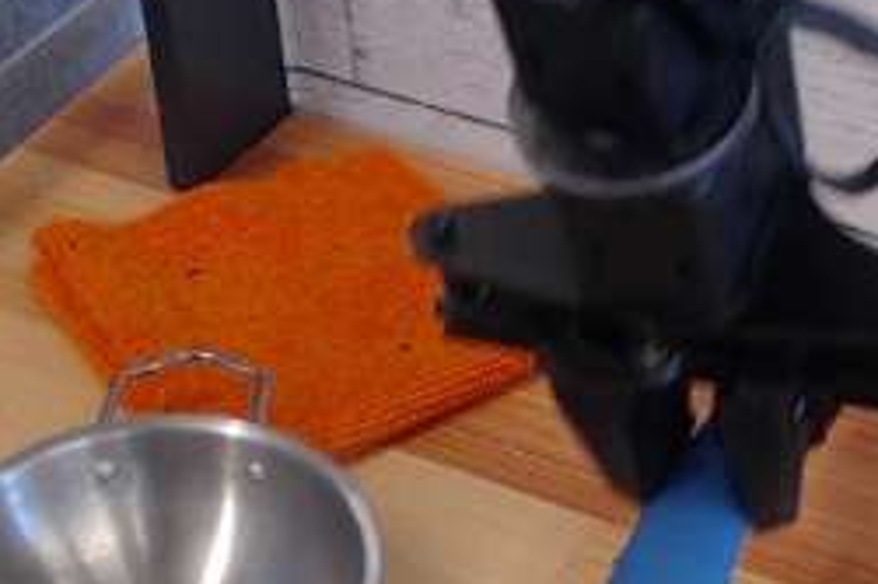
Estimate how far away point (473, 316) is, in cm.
40.3
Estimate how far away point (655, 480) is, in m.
0.428
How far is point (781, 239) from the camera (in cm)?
37.7
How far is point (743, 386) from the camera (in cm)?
38.4
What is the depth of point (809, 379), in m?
0.379
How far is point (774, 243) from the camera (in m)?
0.377
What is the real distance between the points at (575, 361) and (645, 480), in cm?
4.0
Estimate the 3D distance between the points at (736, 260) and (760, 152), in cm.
1.9
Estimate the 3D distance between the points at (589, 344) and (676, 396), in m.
0.044
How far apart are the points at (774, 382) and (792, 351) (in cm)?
0.6
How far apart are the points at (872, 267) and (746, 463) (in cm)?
4.8
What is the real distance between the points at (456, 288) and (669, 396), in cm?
5.1
